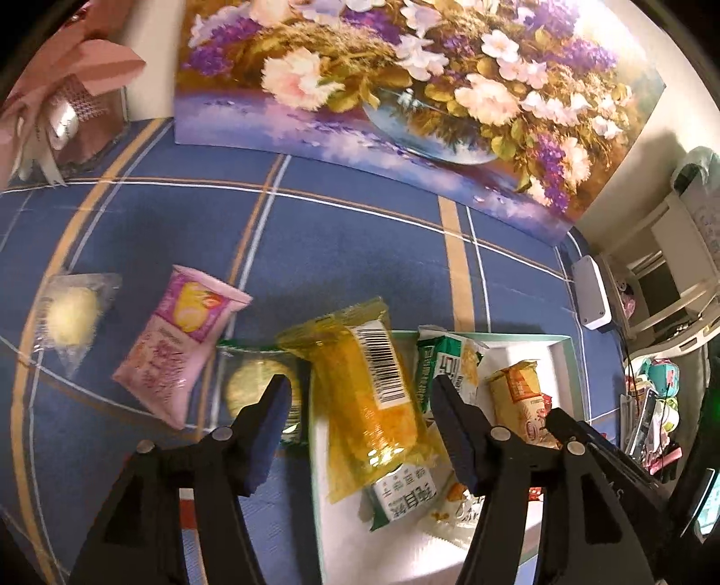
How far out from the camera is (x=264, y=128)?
9.99 inches

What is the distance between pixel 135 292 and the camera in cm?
17.7

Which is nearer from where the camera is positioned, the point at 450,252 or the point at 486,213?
the point at 450,252

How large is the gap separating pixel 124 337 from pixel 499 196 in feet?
1.462

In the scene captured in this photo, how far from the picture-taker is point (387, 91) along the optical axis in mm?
222

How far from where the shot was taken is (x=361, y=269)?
24.7 centimetres

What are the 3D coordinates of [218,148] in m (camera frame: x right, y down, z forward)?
(-0.173, -0.197, 0.264)

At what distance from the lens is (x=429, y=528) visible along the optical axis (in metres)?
0.153

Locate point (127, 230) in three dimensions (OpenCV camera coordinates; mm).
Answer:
(-229, -78, 193)

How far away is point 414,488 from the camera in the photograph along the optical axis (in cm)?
15.6

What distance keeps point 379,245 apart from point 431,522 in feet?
0.814

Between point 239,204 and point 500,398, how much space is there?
302 millimetres

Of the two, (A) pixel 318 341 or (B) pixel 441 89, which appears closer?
(A) pixel 318 341

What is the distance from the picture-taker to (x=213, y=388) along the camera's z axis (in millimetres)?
172

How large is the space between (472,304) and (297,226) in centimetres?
19.0

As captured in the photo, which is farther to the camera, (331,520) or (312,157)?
(312,157)

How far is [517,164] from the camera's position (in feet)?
0.902

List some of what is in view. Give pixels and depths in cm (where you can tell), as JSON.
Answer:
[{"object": "pink gift box", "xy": [68, 104]}, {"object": "pink pack", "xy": [180, 342], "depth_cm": 14.8}, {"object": "flower painting", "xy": [404, 90], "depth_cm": 21.9}, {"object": "yellow clear pack", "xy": [364, 396]}, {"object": "pale cake", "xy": [72, 315]}, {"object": "green cookie pack", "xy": [252, 392], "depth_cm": 16.1}]
